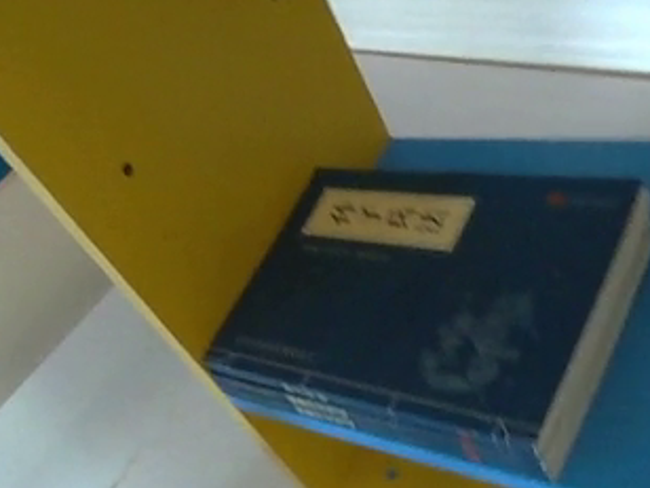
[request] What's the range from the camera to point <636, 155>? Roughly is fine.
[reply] 43 cm.
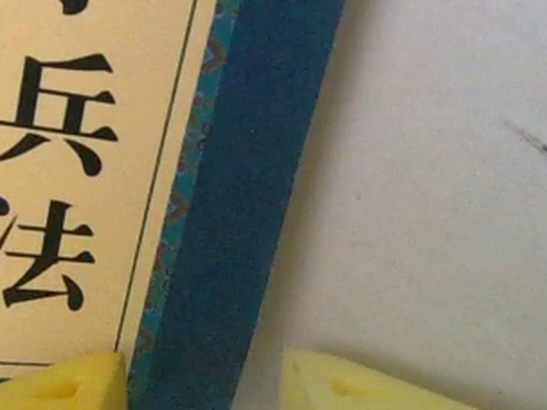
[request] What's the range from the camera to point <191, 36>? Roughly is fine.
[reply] 8 cm.
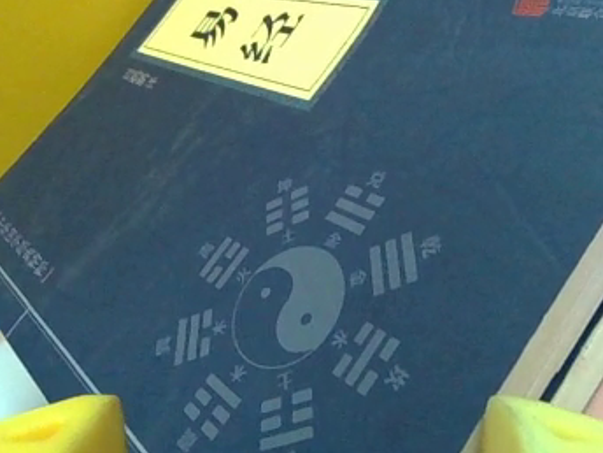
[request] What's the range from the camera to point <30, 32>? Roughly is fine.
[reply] 21 cm.
